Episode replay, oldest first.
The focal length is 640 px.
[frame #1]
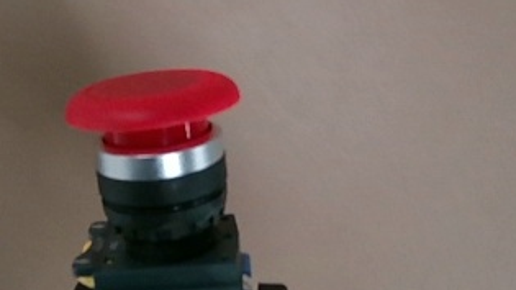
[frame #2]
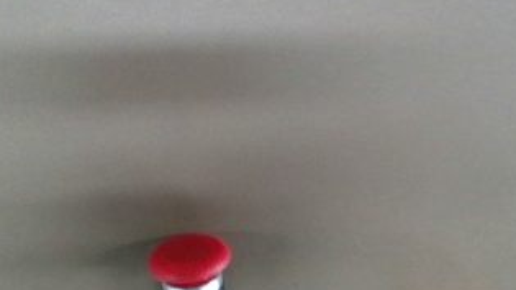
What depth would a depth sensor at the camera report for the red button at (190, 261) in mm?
290 mm
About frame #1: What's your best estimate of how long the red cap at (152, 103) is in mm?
37 mm
